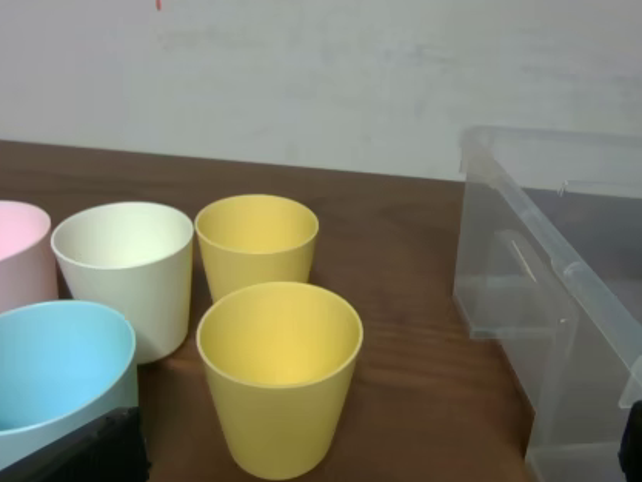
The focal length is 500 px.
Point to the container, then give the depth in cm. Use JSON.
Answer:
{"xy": [573, 297], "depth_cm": 21.4}

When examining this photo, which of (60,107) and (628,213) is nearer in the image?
(628,213)

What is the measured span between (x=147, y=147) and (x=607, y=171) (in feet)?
1.623

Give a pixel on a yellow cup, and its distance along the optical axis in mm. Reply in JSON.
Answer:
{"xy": [277, 367], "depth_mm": 283}

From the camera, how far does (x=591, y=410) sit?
0.694 feet

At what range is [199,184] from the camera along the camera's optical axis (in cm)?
55.9

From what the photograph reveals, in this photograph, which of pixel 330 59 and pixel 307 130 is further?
pixel 307 130

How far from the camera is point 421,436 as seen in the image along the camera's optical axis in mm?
288

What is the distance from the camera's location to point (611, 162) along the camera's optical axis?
1.213 ft

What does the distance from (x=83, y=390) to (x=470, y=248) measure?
26.2 cm

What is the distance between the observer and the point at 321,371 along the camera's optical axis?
274mm

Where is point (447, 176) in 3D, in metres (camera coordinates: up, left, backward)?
(0.079, -0.155, -0.600)

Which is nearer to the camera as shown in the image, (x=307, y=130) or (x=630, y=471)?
(x=630, y=471)

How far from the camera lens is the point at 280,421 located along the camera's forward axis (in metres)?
0.226

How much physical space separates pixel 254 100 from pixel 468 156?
31.0 cm

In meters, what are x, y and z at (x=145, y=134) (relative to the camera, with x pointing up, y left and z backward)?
(0.123, 0.201, -0.607)

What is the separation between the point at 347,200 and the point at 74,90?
0.329m

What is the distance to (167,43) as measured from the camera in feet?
1.815

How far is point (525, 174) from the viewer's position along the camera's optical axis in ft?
1.229
